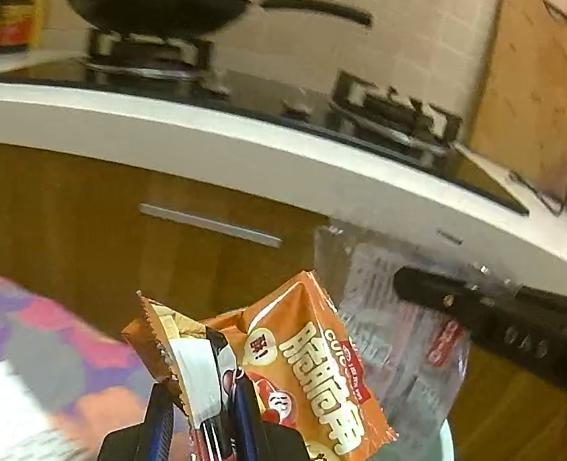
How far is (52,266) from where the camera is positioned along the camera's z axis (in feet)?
1.484

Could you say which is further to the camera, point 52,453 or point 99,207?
point 99,207

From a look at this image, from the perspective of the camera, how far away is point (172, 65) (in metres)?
0.606

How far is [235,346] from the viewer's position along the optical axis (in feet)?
0.421

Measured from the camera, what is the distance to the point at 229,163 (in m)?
0.370

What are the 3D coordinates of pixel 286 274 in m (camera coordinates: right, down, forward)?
(0.003, 0.046, 0.435)

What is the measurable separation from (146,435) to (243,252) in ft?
1.137

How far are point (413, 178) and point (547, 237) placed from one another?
187mm

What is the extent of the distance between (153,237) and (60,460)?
0.298m

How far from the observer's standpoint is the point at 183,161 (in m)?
0.371

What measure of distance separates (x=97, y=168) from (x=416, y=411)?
36.1 centimetres

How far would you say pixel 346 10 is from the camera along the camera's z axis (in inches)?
22.43

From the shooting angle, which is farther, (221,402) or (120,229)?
(120,229)

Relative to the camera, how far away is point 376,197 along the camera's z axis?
373 millimetres

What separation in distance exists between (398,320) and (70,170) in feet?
1.164

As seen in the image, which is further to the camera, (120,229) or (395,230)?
(120,229)

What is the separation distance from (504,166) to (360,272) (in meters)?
0.802

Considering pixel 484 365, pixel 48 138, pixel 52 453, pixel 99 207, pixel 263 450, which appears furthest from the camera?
pixel 484 365

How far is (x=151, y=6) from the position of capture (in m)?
0.504

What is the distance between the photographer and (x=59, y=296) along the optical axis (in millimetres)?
473

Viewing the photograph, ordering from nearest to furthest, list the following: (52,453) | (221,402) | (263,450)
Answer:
(263,450) → (221,402) → (52,453)

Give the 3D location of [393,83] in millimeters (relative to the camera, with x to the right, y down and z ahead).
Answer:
(256, -335, 877)

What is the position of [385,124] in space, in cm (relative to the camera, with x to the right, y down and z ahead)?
(15.5, -15.9, 59.5)
